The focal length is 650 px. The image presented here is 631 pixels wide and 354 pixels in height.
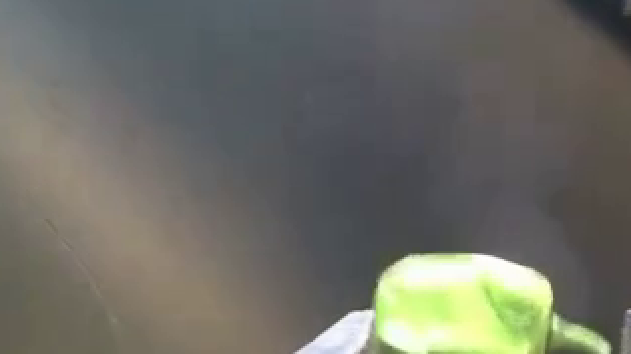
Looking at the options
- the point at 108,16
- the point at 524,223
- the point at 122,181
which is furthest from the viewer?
the point at 108,16

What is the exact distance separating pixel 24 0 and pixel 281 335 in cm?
12.0

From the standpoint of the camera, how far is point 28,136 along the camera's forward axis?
180mm

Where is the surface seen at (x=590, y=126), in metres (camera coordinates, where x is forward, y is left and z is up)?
(0.145, -0.065, 0.012)

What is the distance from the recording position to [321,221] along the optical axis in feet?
0.50

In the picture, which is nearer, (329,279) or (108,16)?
(329,279)

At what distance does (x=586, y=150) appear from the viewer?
0.470 feet

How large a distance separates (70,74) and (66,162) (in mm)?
25

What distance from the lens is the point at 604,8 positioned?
0.15 m

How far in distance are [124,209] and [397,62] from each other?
0.07 m

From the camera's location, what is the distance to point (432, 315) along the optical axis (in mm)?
114

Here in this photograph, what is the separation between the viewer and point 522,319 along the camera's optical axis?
11.0cm

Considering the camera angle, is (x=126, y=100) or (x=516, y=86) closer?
(x=516, y=86)

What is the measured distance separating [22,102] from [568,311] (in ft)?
0.48

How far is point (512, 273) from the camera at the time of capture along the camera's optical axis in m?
0.11

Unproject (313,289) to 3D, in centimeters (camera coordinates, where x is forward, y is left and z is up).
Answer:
(14.6, 0.0, -2.5)

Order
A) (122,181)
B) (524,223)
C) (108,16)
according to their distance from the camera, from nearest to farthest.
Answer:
(524,223) → (122,181) → (108,16)

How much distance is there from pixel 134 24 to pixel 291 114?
5.2 centimetres

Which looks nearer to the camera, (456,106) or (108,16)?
(456,106)

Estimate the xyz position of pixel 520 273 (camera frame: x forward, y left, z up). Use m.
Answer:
(0.113, -0.037, -0.018)

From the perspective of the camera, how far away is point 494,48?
16.0 cm

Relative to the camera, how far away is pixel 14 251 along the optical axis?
0.17 meters
